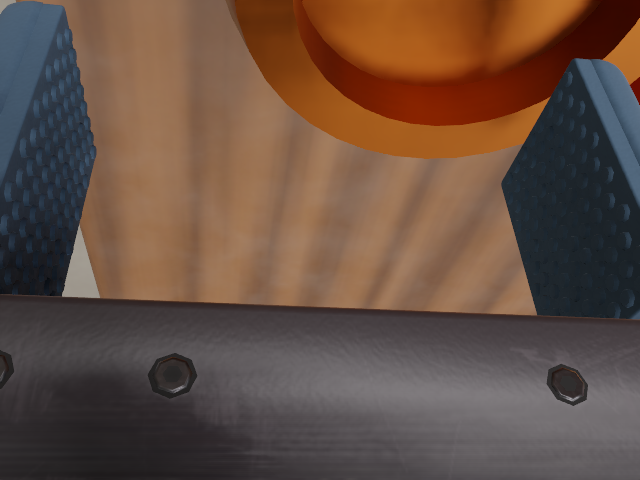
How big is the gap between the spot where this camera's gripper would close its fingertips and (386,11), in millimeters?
36

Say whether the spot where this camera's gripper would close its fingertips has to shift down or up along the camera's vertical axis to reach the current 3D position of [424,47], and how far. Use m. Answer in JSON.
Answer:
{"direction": "up", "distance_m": 0.021}

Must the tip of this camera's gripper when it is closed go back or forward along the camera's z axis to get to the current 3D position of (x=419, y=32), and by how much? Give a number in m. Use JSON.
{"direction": "forward", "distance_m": 0.023}

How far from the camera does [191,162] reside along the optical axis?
380 mm

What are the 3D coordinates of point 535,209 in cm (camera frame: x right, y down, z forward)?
(4.6, -0.7, 13.2)

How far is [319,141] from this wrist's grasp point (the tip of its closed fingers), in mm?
242

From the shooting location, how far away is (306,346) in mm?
67

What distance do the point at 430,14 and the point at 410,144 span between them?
3.2 centimetres

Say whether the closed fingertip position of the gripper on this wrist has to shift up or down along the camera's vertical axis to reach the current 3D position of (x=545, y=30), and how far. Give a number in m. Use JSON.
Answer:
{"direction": "up", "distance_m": 0.024}

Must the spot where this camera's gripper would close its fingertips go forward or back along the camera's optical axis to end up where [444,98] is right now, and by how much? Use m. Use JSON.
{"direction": "forward", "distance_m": 0.034}

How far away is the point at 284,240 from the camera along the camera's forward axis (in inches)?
17.68

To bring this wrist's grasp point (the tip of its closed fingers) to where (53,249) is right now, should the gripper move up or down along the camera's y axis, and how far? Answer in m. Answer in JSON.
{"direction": "down", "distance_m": 0.029}

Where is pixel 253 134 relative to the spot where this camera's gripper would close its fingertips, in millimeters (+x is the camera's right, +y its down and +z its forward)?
(-39, -35, 234)

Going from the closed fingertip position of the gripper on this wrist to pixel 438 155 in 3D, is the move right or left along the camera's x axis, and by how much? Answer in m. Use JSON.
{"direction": "right", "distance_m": 0.032}

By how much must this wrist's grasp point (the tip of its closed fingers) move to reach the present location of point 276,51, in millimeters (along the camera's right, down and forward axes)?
(-10, -14, 8)

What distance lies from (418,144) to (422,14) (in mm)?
32

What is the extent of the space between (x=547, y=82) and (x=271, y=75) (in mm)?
69

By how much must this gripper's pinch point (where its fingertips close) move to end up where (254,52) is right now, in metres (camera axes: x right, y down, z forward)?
(-0.014, -0.014, 0.008)

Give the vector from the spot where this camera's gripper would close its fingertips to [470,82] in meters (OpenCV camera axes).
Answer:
(0.041, -0.015, 0.036)

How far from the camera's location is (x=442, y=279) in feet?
1.641
